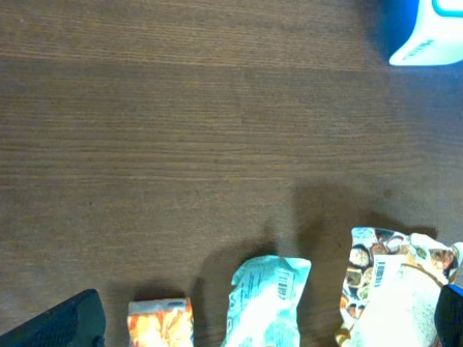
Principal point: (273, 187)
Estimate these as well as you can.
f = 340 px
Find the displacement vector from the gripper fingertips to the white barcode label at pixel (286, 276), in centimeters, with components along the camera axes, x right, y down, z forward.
(1.2, 4.3, 19.4)

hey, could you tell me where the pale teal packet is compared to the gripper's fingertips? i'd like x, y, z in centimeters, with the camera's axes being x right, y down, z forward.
(-0.9, 10.1, 19.3)

